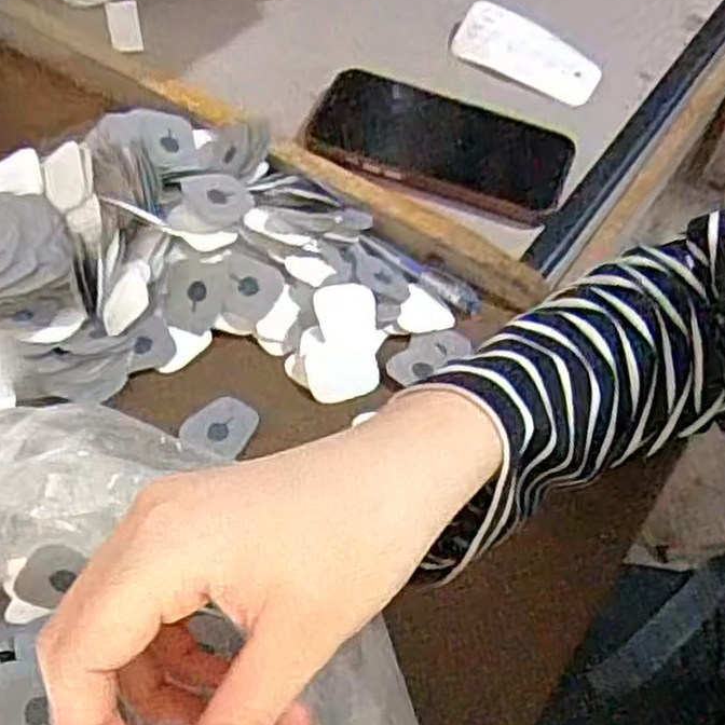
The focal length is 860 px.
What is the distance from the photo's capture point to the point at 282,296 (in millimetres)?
500

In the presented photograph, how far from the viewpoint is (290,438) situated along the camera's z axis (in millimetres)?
454

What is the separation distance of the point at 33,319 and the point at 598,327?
0.999 ft

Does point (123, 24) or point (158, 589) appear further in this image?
point (123, 24)

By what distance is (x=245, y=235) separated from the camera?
510 millimetres

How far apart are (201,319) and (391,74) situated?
0.747ft

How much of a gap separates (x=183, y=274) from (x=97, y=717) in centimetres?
31.3

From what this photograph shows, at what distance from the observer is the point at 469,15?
25.58 inches

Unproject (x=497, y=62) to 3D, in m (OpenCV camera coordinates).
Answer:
(0.095, -0.201, 0.635)

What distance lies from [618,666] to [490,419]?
27.7 centimetres

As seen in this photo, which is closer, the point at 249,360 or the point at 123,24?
the point at 249,360

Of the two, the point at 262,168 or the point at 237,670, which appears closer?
the point at 237,670

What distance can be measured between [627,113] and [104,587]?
0.521 metres

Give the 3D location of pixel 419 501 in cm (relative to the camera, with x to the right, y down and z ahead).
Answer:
(1.7, 4.3, 25.8)

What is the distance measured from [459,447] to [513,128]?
0.357m

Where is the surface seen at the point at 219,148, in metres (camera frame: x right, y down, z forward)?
(-0.085, -0.124, 0.556)

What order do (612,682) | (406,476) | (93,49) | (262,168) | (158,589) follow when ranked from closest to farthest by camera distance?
(158,589), (406,476), (612,682), (262,168), (93,49)

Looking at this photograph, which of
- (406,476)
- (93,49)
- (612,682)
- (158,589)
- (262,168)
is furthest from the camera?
(93,49)

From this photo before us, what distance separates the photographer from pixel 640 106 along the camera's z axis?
2.056ft

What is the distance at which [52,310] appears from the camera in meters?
0.491

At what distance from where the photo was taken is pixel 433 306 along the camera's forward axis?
508 mm

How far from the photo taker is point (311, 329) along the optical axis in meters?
0.488

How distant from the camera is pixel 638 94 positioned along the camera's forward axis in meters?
0.632
